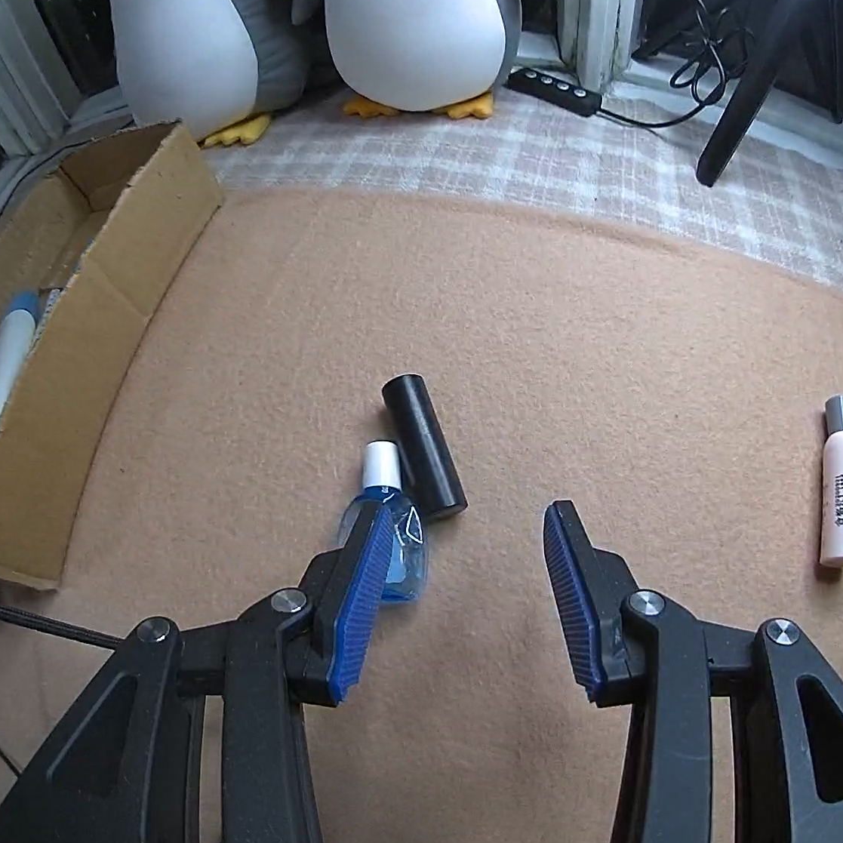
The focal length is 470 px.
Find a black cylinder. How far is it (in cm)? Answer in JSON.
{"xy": [423, 447], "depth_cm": 16.0}
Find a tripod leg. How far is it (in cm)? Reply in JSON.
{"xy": [744, 103], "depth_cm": 19.2}
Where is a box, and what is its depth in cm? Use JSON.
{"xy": [87, 337], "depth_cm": 16.1}
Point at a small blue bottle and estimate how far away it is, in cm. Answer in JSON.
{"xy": [405, 558], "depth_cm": 14.3}
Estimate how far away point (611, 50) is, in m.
0.256
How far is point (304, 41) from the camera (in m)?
0.256
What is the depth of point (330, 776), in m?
0.121
